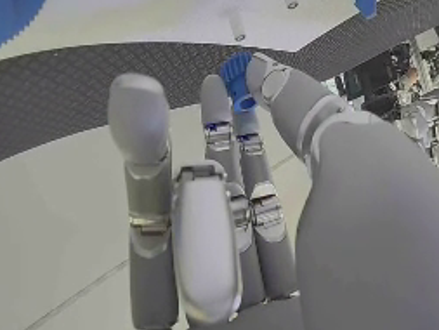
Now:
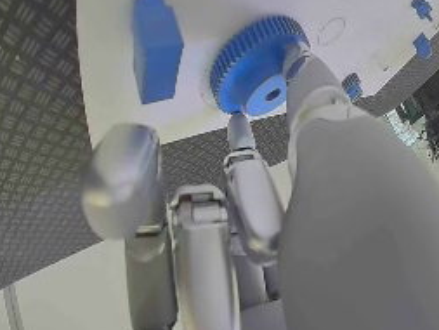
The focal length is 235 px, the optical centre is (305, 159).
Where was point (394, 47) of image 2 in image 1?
out of view
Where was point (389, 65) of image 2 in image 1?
[313, 11]
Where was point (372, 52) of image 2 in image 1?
out of view
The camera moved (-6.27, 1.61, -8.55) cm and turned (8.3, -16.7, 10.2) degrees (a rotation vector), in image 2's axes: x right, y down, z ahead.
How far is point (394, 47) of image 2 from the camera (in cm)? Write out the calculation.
In image 1: out of view, so can't triangulate
Depth: about 25.8 cm
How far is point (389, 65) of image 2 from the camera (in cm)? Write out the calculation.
In image 1: (313, 11)
Lens distortion: too large to triangulate
Depth: about 30.0 cm
